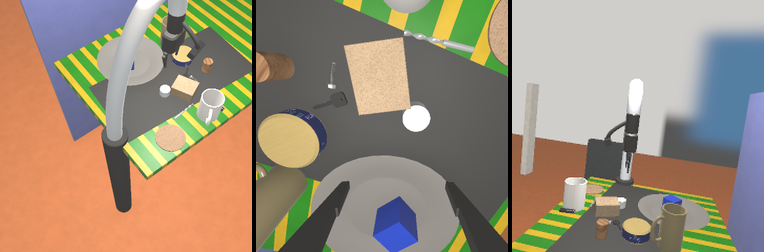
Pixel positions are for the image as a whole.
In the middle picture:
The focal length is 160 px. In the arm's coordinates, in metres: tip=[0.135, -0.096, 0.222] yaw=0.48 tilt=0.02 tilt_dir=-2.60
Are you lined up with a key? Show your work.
Key: pixel (334, 101)
Spot straight below the gripper: (399, 115)
Error right in the picture ≈ -0.097 m
Error up in the picture ≈ 0.022 m
Picture right, in the arm's axes = (cos(yaw), sin(yaw)) = (cos(0.48), sin(0.48)) = (0.887, 0.462)
Picture up, in the arm's axes = (-sin(yaw), cos(yaw)) = (-0.462, 0.887)
Move = error right * picture right + error up * picture up = -0.097 * (0.887, 0.462) + 0.022 * (-0.462, 0.887) = (-0.096, -0.025) m
Target = tip + move = (0.135, -0.096) + (-0.096, -0.025) = (0.039, -0.121) m
Length of the move = sqrt((-0.096)^2 + (-0.025)^2) = 0.099 m
Lined up (within 0.02 m)? 0.099 >= 0.02, so no
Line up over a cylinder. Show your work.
Cylinder: pixel (416, 117)
Spot straight below the gripper: (399, 115)
Error right in the picture ≈ 0.022 m
Error up in the picture ≈ 0.007 m
Picture right, in the arm's axes = (cos(yaw), sin(yaw)) = (cos(0.48), sin(0.48)) = (0.887, 0.462)
Picture up, in the arm's axes = (-sin(yaw), cos(yaw)) = (-0.462, 0.887)
Move = error right * picture right + error up * picture up = 0.022 * (0.887, 0.462) + 0.007 * (-0.462, 0.887) = (0.016, 0.016) m
Target = tip + move = (0.135, -0.096) + (0.016, 0.016) = (0.151, -0.080) m
Length of the move = sqrt(0.016^2 + 0.016^2) = 0.023 m
Lined up already (within 0.02 m)? 0.023 >= 0.02, so no
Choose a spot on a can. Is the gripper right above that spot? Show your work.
Can: pixel (292, 138)
Spot straight below the gripper: (399, 115)
Error right in the picture ≈ -0.147 m
Error up in the picture ≈ -0.023 m
Picture right, in the arm's axes = (cos(yaw), sin(yaw)) = (cos(0.48), sin(0.48)) = (0.887, 0.462)
Picture up, in the arm's axes = (-sin(yaw), cos(yaw)) = (-0.462, 0.887)
Move = error right * picture right + error up * picture up = -0.147 * (0.887, 0.462) + (-0.023) * (-0.462, 0.887) = (-0.120, -0.088) m
Target = tip + move = (0.135, -0.096) + (-0.120, -0.088) = (0.015, -0.184) m
Length of the move = sqrt((-0.120)^2 + (-0.088)^2) = 0.149 m
Lined up (within 0.02 m)? 0.149 >= 0.02, so no
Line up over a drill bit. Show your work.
Drill bit: pixel (443, 42)
Spot straight below the gripper: (399, 115)
Error right in the picture ≈ 0.054 m
Error up in the picture ≈ 0.102 m
Picture right, in the arm's axes = (cos(yaw), sin(yaw)) = (cos(0.48), sin(0.48)) = (0.887, 0.462)
Picture up, in the arm's axes = (-sin(yaw), cos(yaw)) = (-0.462, 0.887)
Move = error right * picture right + error up * picture up = 0.054 * (0.887, 0.462) + 0.102 * (-0.462, 0.887) = (0.001, 0.115) m
Target = tip + move = (0.135, -0.096) + (0.001, 0.115) = (0.136, 0.019) m
Length of the move = sqrt(0.001^2 + 0.115^2) = 0.115 m
Lined up already (within 0.02 m)? 0.115 >= 0.02, so no
